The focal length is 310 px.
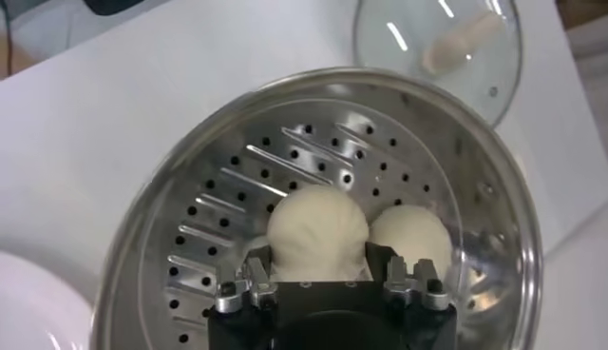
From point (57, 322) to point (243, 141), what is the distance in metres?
0.29

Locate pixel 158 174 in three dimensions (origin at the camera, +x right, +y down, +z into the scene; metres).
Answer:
(-0.080, -0.003, 0.168)

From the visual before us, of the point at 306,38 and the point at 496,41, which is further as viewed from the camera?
the point at 496,41

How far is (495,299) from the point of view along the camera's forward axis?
26.1 cm

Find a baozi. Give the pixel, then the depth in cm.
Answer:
[317,231], 22.6 cm

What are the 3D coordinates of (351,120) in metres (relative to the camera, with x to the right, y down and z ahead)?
(0.037, -0.050, 0.258)

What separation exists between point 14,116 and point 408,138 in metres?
0.39

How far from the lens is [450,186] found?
29.0 centimetres

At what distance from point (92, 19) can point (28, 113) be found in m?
0.61

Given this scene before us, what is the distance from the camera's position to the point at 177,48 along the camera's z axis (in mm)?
353

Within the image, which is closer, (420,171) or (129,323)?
(129,323)

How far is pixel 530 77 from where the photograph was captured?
0.50 meters

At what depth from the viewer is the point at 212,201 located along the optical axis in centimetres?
23.2

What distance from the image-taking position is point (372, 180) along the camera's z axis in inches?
10.63

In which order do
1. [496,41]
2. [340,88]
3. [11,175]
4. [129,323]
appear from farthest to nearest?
[496,41] → [11,175] → [340,88] → [129,323]

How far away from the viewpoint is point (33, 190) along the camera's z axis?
0.32 metres

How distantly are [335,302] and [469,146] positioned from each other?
0.555 ft

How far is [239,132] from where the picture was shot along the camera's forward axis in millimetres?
233
